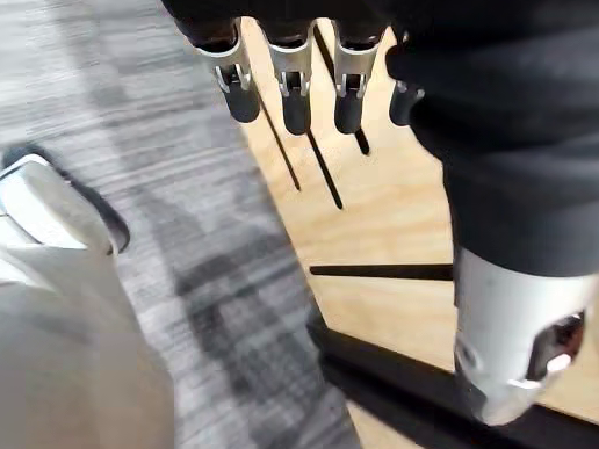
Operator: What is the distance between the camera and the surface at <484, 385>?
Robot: 0.078 m
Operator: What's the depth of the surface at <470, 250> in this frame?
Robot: 0.070 m
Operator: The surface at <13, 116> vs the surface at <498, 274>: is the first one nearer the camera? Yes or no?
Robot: no
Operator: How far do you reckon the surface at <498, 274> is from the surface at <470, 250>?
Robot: 0.007 m
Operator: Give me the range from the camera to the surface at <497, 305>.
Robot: 0.069 m
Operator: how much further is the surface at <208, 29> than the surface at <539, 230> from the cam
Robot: 0.045 m
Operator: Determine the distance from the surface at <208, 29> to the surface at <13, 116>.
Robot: 0.605 m
